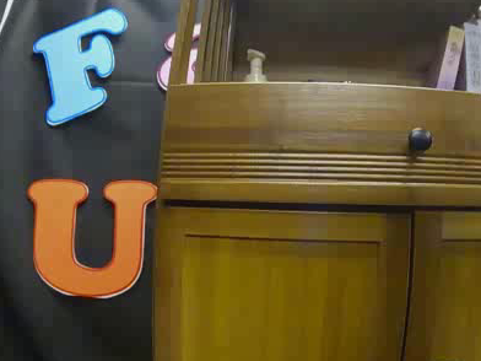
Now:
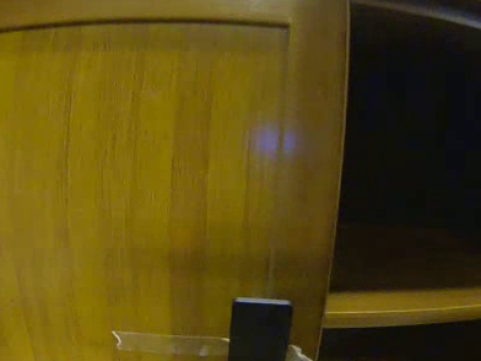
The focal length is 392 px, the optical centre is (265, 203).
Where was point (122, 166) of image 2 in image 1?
[297, 316]
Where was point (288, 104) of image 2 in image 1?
[381, 282]
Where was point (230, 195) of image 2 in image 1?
[352, 328]
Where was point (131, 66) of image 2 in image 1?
[301, 266]
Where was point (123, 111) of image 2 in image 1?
[298, 289]
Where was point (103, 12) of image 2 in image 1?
[283, 235]
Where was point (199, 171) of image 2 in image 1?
[337, 317]
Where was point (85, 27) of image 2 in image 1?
[273, 243]
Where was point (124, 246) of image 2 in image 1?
[295, 355]
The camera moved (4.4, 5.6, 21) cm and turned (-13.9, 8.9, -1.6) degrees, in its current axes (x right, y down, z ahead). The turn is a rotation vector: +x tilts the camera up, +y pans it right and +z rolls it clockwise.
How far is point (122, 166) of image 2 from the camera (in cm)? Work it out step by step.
In image 1: (297, 316)
Lens distortion: too large to triangulate
Depth by eye ≈ 19.7 cm
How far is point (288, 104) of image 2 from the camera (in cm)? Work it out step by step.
In image 1: (381, 282)
Lens distortion: too large to triangulate
Depth by eye ≈ 19.8 cm
